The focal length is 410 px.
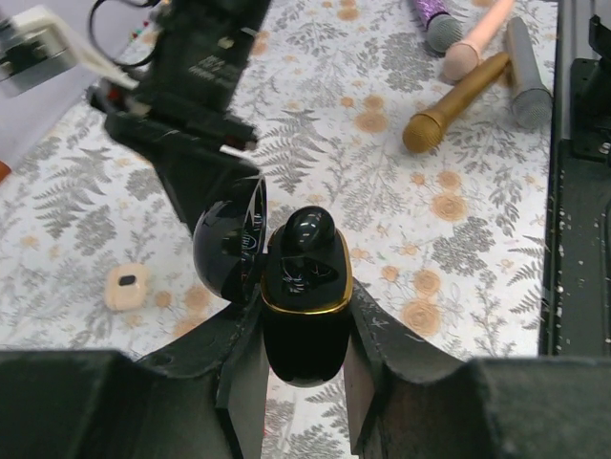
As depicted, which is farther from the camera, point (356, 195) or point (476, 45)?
point (476, 45)

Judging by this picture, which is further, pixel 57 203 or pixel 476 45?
pixel 476 45

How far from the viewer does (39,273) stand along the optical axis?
1.598ft

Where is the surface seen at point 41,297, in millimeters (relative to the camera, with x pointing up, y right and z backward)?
(-78, -302, -469)

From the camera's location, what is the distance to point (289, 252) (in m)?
0.111

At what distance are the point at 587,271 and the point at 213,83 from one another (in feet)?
1.369

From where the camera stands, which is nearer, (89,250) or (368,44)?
(89,250)

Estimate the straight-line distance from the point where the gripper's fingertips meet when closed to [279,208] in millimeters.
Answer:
363

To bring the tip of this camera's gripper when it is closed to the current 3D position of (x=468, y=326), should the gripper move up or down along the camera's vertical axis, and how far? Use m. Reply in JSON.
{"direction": "down", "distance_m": 0.077}

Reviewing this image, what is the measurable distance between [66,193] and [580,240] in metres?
0.640

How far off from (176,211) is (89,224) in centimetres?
28.7

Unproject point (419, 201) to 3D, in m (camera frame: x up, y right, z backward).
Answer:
(0.034, 0.139, -0.497)

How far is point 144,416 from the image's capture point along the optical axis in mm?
44

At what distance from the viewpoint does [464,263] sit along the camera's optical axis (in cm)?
44.5

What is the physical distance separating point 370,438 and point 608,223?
505mm

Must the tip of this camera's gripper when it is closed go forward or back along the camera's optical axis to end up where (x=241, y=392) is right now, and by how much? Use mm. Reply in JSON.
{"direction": "back", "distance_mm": 67}

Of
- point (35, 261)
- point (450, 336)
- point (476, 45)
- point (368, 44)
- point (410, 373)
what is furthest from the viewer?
point (368, 44)

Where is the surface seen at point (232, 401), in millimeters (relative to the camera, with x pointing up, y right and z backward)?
(-31, -13, -73)

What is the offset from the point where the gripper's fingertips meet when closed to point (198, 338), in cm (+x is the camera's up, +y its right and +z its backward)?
(-0.3, -2.3, 6.1)

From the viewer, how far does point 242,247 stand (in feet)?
0.315

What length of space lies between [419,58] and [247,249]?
64.1cm

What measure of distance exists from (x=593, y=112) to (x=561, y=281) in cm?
26.1

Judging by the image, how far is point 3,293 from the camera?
18.78 inches

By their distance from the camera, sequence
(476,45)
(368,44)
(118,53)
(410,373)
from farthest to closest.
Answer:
(118,53)
(368,44)
(476,45)
(410,373)

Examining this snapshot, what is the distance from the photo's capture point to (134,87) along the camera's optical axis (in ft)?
0.765

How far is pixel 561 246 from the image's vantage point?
1.462ft

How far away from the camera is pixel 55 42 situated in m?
0.210
